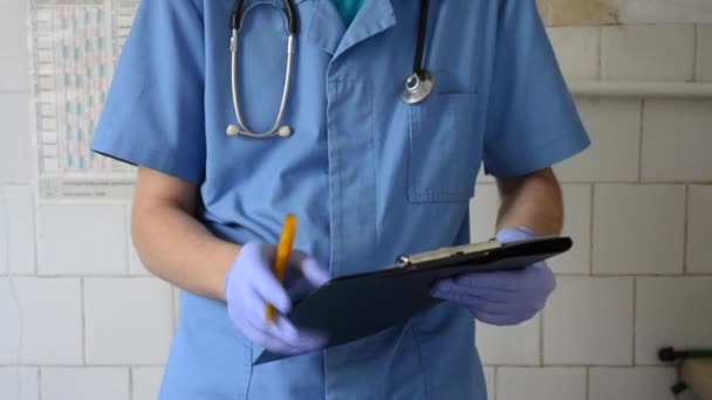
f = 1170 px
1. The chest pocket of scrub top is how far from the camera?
about 148 centimeters
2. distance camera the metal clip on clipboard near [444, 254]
about 121 centimeters
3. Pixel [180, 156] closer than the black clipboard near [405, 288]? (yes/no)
no
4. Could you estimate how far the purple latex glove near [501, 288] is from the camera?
about 139 centimeters
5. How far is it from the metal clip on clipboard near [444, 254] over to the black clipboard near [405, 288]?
about 6 centimeters
